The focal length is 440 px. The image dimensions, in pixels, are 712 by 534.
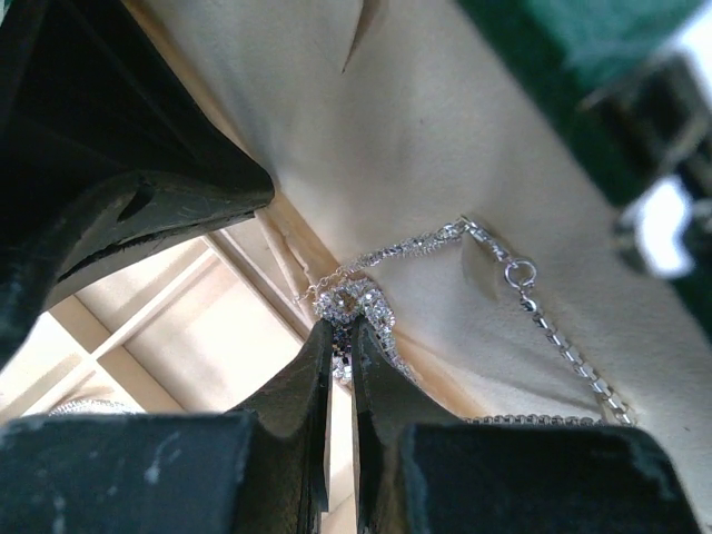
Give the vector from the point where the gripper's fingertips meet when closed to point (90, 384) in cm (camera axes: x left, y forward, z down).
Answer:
(13.7, 8.0, 4.0)

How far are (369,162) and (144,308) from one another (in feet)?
0.54

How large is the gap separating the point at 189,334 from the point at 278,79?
15.5cm

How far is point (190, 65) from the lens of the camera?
146 mm

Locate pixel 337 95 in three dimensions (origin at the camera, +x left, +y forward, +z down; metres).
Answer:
(0.005, 0.115, -0.046)

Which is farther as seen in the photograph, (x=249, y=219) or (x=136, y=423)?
(x=249, y=219)

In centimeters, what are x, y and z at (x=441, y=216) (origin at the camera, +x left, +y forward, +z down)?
(-2.3, 11.8, -1.5)

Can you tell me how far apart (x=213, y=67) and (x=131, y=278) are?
0.13m

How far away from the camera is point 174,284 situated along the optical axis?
229mm

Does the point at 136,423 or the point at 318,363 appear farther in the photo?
the point at 318,363

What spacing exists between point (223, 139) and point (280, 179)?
25 mm

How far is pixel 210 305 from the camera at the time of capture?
23.4 centimetres

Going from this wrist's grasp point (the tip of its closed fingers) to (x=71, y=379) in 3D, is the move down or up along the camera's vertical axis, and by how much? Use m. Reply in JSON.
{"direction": "down", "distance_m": 0.037}

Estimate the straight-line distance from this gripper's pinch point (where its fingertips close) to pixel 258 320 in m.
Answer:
0.10

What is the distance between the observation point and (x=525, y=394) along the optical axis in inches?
5.67

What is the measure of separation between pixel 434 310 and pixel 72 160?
105 millimetres

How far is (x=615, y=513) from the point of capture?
30mm

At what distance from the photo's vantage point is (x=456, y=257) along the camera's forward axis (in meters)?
0.12

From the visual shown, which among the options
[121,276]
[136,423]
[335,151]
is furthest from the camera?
[121,276]

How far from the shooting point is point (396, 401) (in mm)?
82

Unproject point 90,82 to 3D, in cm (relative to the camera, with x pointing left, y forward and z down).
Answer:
(5.5, 8.9, -3.9)

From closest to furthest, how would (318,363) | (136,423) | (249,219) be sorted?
(136,423) → (318,363) → (249,219)

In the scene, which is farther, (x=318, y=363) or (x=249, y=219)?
(x=249, y=219)

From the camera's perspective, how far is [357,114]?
114 millimetres

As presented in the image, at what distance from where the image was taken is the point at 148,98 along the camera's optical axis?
10.1 cm

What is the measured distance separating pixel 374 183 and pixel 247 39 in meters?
0.06

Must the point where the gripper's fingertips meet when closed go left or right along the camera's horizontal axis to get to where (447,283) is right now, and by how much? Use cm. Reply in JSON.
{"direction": "right", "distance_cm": 3.1}
